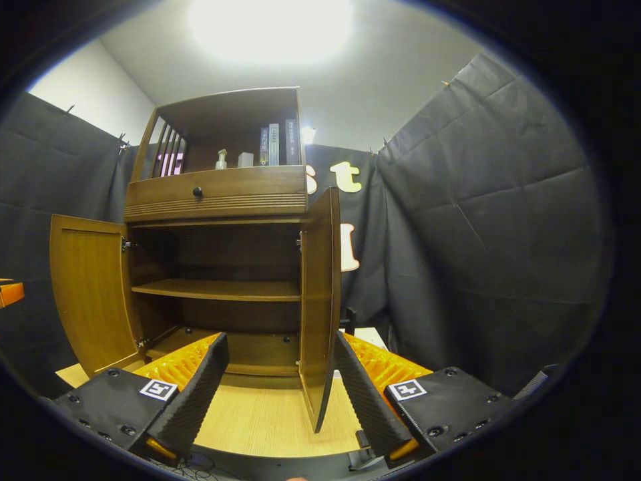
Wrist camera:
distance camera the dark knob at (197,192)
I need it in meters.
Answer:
I'd say 0.488m.
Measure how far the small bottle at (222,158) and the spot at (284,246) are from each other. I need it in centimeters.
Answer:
Best guess: 50.2cm.
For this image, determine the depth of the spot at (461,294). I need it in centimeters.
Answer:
Approximately 69.9cm.
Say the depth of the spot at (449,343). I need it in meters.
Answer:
Maybe 0.714m.
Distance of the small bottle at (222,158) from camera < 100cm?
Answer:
yep
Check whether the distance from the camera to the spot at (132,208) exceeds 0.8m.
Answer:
nope
